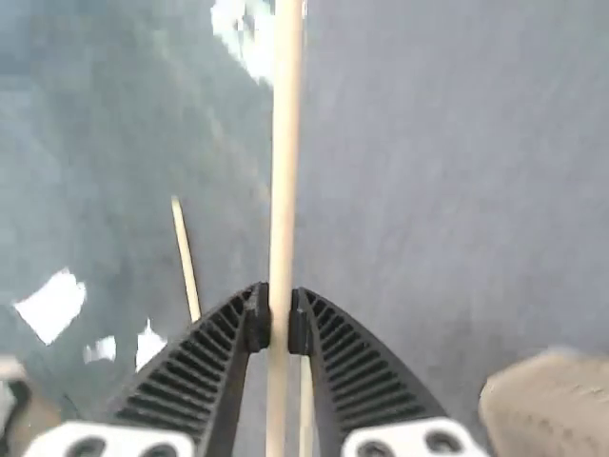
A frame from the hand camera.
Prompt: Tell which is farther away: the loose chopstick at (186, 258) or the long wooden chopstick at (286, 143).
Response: The loose chopstick.

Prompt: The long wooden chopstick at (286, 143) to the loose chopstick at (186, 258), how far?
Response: Approximately 181 mm.

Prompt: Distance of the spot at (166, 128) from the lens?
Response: Approximately 280 mm.

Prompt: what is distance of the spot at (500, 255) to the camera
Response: Approximately 273 mm.

